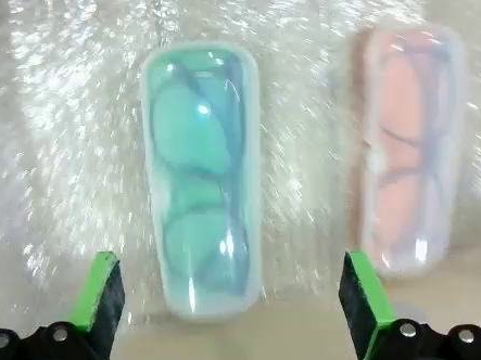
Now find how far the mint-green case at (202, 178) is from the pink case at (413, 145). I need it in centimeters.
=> 12.2
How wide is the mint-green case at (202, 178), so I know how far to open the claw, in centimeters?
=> 6.3
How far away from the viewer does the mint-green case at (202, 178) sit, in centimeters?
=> 20.1
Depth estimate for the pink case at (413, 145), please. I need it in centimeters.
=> 21.8
